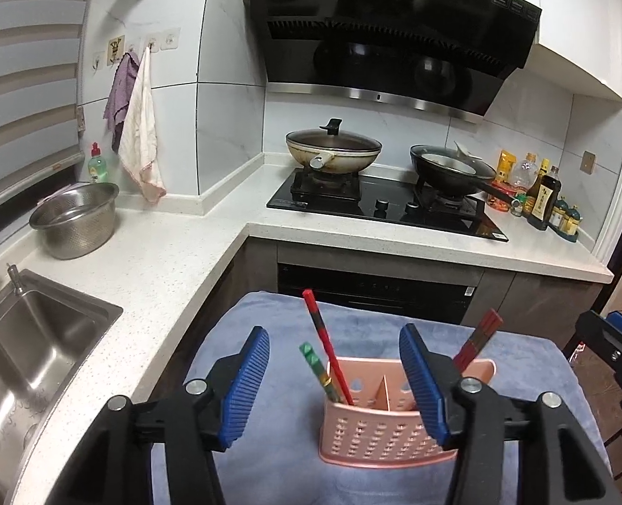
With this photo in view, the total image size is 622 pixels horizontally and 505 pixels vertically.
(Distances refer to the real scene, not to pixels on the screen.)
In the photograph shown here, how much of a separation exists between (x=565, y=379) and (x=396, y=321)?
0.384 metres

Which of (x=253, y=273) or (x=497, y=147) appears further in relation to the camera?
(x=497, y=147)

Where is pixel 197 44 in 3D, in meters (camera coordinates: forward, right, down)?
(0.521, -0.285, -0.497)

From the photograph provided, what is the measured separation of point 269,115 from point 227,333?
980 mm

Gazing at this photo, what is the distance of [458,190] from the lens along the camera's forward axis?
840 millimetres

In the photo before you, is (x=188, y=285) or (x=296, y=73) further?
(x=296, y=73)

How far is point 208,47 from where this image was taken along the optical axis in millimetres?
560

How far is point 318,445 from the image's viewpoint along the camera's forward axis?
31.1 cm

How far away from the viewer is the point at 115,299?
0.437 metres

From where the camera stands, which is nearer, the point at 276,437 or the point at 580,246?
the point at 276,437

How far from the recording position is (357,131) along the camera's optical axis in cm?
112.0

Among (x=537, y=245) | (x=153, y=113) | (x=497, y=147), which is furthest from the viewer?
(x=497, y=147)

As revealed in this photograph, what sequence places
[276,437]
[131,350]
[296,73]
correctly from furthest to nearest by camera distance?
[296,73] > [131,350] > [276,437]

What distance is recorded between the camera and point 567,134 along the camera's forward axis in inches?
35.54

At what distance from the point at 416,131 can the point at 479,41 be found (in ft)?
1.663

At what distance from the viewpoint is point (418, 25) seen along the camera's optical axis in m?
0.618

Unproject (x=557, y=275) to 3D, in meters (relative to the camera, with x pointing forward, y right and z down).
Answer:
(0.671, 0.781, 0.075)

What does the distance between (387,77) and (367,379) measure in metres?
1.022

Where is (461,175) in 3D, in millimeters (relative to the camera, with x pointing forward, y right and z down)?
(781, 460, -240)

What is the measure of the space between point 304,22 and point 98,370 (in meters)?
1.013

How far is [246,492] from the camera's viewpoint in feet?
0.802

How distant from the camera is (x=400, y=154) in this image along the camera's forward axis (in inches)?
44.92

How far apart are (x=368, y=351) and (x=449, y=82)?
3.202ft
